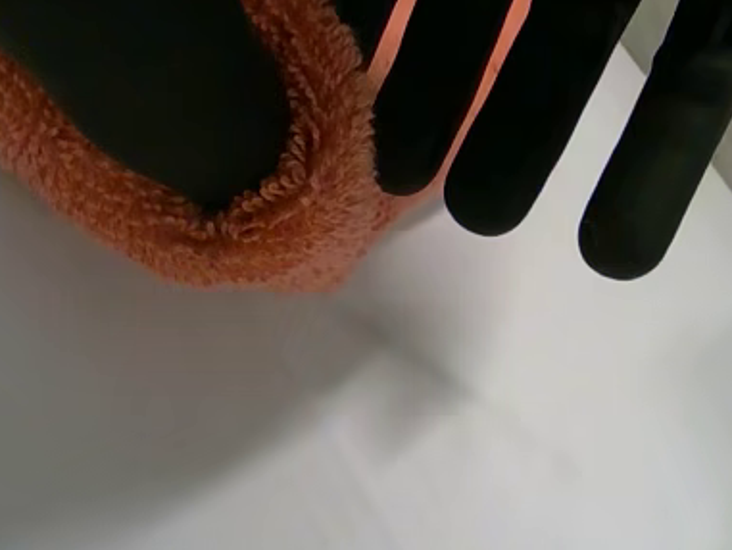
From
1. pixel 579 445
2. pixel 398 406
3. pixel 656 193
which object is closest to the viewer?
pixel 656 193

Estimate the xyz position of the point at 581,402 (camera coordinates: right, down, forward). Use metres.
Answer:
(0.062, 0.037, 0.218)

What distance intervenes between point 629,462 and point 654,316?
9.3 centimetres

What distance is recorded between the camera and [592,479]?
0.200 m

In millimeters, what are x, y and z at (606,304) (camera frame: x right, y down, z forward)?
(86, 11, 267)

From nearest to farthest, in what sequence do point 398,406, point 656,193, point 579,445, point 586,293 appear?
point 656,193 < point 398,406 < point 579,445 < point 586,293

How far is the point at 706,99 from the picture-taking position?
0.119 m

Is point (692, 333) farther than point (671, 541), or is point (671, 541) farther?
point (692, 333)

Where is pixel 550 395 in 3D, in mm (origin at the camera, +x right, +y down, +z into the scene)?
(51, 33, 209)

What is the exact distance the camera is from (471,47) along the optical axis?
0.434 feet

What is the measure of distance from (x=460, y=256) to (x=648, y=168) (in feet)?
0.327

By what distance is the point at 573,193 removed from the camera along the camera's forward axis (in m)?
0.312

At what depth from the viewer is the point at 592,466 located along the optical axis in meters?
0.204

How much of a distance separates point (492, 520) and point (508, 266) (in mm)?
91

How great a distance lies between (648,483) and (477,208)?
13.0 centimetres

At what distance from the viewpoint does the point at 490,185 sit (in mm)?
130

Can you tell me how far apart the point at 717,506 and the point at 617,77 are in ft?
1.171

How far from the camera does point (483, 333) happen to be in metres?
0.203

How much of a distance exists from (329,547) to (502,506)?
0.170ft

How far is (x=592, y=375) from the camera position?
0.759 feet

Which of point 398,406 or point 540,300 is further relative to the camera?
point 540,300

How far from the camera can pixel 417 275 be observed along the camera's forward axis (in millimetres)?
197

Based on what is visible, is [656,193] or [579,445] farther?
[579,445]
